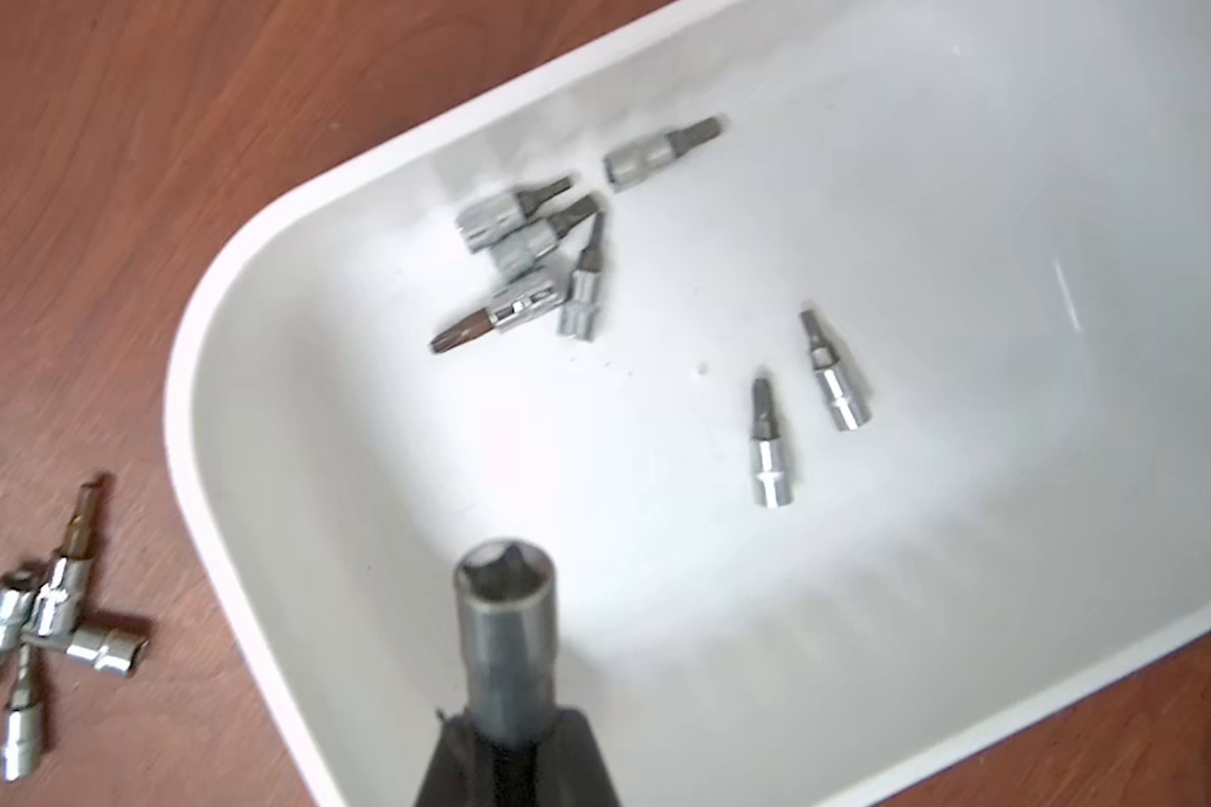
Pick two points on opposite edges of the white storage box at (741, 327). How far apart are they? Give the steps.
Actual size ≈ 16.7 cm
Edges: (601, 38), (954, 763)
Size in the image = √((954 - 601)² + (763 - 38)²) = 806 px
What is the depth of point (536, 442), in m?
0.23
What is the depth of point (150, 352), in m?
0.23
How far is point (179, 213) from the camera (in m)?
0.22
